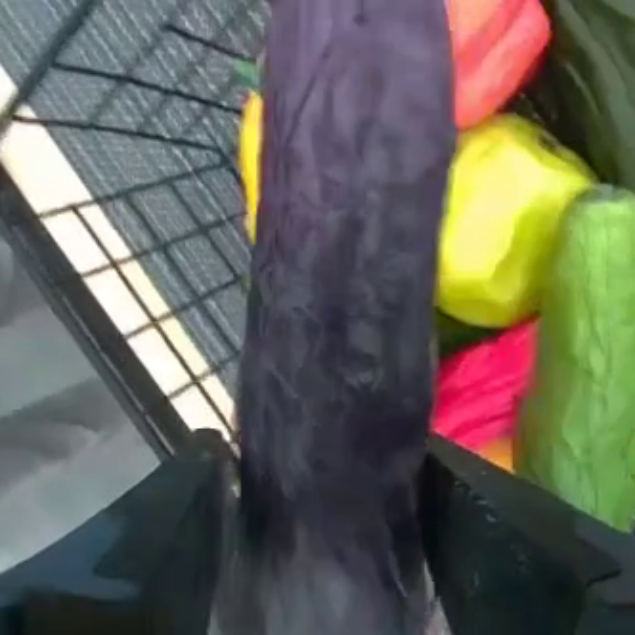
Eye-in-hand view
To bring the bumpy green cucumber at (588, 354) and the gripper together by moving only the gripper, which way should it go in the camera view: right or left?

right

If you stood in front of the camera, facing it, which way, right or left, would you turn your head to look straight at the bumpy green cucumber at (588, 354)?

left

